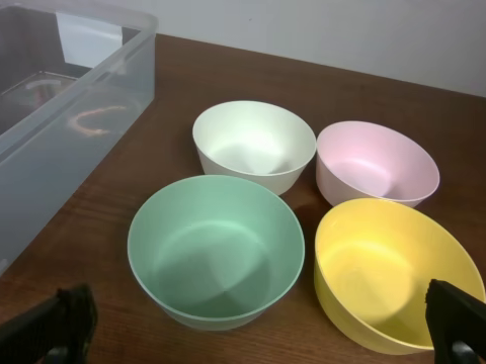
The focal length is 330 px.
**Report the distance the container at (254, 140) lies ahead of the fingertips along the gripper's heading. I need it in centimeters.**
28.8 cm

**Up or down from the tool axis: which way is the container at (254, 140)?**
Down

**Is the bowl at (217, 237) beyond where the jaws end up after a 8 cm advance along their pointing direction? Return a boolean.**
True

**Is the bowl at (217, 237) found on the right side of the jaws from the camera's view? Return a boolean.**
False

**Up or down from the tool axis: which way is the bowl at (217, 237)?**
Down

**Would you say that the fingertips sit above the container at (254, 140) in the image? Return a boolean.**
False

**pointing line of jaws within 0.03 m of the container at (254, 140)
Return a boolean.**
False

